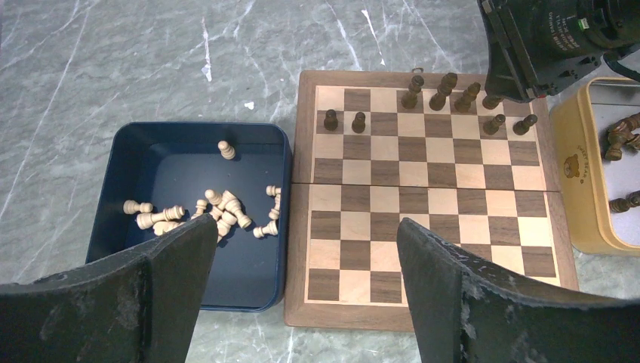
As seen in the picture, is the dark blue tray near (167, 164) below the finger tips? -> No.
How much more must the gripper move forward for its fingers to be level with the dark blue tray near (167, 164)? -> The approach-axis offset between the TCP and the dark blue tray near (167, 164) is 0.181 m.
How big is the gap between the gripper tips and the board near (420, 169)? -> Distance from the claw tips to the board near (420, 169) is estimated at 0.238 m.
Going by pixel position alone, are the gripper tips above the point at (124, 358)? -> Yes.
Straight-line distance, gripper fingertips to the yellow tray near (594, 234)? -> The gap between the jaw tips and the yellow tray near (594, 234) is about 0.330 m.
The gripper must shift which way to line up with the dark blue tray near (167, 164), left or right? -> To grasp the dark blue tray near (167, 164), the jaws have to slide left.
